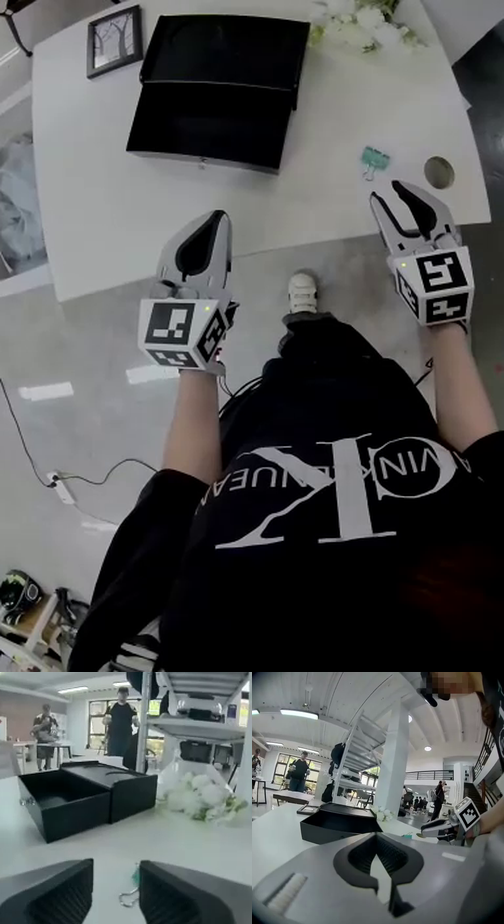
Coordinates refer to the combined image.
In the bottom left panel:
Prompt: Is the clip @ x=126, y=895 more remote from the camera than pixel x=22, y=684? Return JSON.
Response: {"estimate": false}

Prompt: whether pixel x=67, y=715 is farther from the viewer than pixel x=59, y=790
Return JSON.
Response: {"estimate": true}

Prompt: In terms of depth, which comes first from the camera: pixel x=80, y=694 or pixel x=42, y=821? Return JSON.
Response: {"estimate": "pixel x=42, y=821"}

Prompt: Pixel x=62, y=706 is less than 3 m from camera, true? Return JSON.
Response: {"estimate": false}

